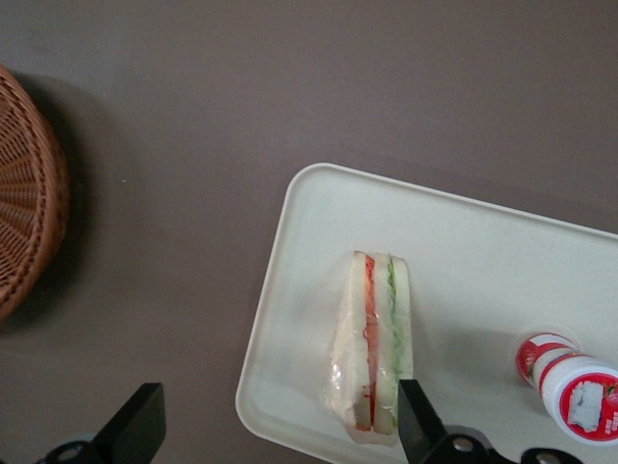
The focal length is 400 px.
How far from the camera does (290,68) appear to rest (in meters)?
0.368

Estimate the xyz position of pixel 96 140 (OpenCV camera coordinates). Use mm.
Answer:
(-217, -94, 404)

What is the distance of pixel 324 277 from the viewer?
364 mm

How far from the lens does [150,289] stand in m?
0.398

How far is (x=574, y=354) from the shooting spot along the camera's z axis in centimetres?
27.5

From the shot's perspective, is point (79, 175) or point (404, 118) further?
point (79, 175)

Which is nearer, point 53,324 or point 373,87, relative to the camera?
point 373,87

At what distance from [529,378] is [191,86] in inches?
15.53

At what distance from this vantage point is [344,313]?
0.318 meters

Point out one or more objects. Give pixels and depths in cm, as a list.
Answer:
- sandwich [374, 343]: 28.8 cm

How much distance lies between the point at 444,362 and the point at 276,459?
0.188 m

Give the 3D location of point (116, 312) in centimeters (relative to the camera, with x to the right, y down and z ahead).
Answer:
(-19.9, 8.4, 40.5)

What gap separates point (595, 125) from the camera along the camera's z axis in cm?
32.4

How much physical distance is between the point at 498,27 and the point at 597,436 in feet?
1.041

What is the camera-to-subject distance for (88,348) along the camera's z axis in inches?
16.26

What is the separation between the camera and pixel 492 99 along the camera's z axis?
13.28 inches

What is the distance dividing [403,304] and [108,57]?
37.2 cm

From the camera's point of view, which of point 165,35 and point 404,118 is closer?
point 404,118
